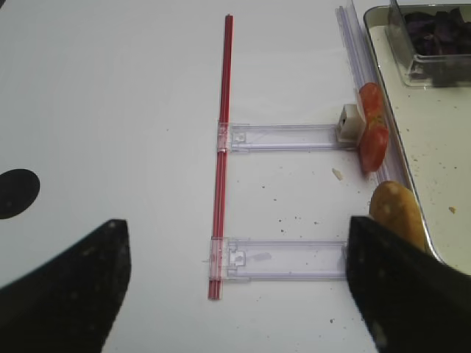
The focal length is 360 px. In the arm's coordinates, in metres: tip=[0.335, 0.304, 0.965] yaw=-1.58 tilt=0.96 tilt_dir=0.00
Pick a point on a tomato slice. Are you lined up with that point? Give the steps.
Tomato slice: at (373, 143)
Spot straight below the gripper: (239, 335)
Gap right in the picture ≈ 0.131 m
Gap up in the picture ≈ 0.157 m
Picture right, in the arm's axes = (cos(yaw), sin(yaw)) = (cos(-1.58), sin(-1.58)) = (-0.009, -1.000)
Picture up, in the arm's axes = (-sin(yaw), cos(yaw)) = (1.000, -0.009)
Move = gap right * picture right + gap up * picture up = 0.131 * (-0.009, -1.000) + 0.157 * (1.000, -0.009) = (0.156, -0.132) m
Goal = tip + move = (0.335, 0.304) + (0.156, -0.132) = (0.491, 0.172) m
Distance to move = sqrt(0.156^2 + (-0.132)^2) = 0.204 m
Lined up (within 0.02 m)? 0.204 >= 0.02, so no
